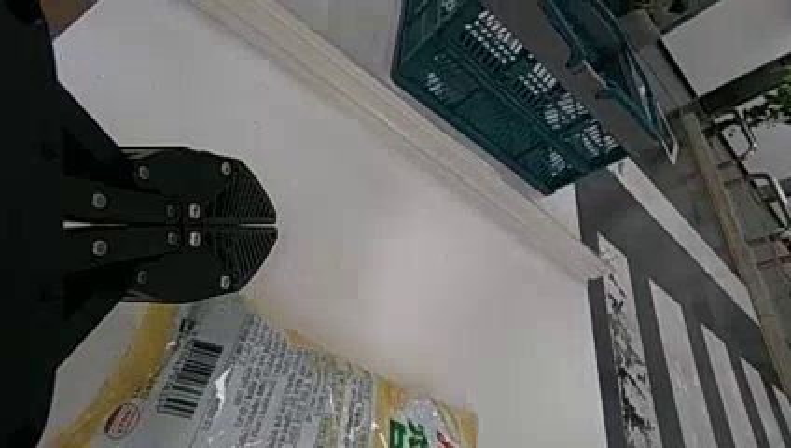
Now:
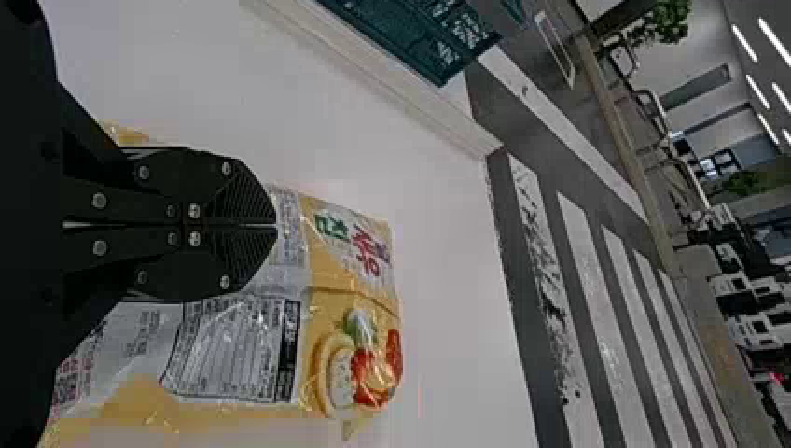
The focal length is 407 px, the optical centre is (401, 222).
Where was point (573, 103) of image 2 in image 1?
[673, 179]
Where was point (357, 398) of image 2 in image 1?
out of view
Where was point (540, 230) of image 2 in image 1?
[626, 321]
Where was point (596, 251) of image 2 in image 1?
[693, 353]
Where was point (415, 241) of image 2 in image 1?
[503, 401]
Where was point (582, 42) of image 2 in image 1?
[690, 118]
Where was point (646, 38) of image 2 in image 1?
[767, 118]
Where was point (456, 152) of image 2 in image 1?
[558, 275]
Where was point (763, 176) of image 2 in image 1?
out of view
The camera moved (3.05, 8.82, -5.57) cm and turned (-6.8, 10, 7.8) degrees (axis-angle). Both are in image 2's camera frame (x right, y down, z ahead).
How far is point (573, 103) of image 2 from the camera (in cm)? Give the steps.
Same point in image 1: (673, 179)
Lens distortion: small
Corrected for the turn = (673, 179) rotated by (6.8, -10, -7.8) degrees = (575, 106)
Shift in y = 106 - 103 = 3 px, too small to triangulate
Depth by eye ≈ 514.7 cm
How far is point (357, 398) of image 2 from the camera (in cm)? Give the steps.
Same point in image 1: out of view, so can't triangulate
Depth by eye ≈ 22.8 cm
